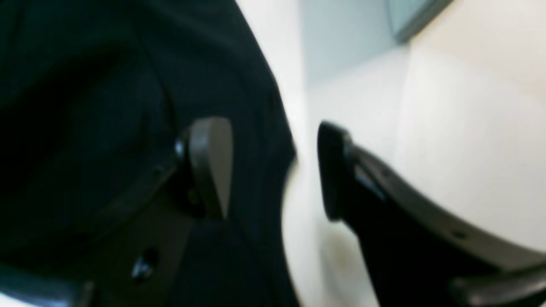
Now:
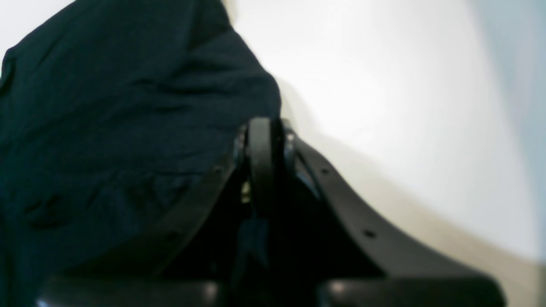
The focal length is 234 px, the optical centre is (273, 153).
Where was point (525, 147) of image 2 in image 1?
[304, 27]
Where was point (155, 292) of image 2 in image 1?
on the gripper
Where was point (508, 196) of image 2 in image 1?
[295, 38]
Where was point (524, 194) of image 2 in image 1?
[300, 39]
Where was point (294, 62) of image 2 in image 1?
out of view
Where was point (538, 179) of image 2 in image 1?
[305, 36]
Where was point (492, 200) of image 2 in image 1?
[290, 38]
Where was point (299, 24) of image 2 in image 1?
out of view
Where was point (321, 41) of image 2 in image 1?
out of view
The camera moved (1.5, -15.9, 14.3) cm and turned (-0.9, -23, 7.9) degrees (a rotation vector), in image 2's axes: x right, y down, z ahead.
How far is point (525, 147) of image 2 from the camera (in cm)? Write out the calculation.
Match in image 1: (304, 27)
Lens distortion: small
Corrected for the turn = (304, 27) rotated by (0.9, 23, -7.9) degrees = (389, -6)
Parallax in y = -6 − 147 = -153 px
Pixels from centre = -6 − 153 = -159 px
Depth = (focal length × move down − pixels from centre × move ahead) ÷ parallax = (234 × (-15.9) − (-159) × 14.3) ÷ (-153) = (-3720.6 − (-2273.7)) ÷ (-153) = -1446.9 ÷ (-153) = 9.5 cm
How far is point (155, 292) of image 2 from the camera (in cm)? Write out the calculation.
Match in image 1: it moves with the camera, so can't triangulate
Estimated depth ≈ 3.7 cm
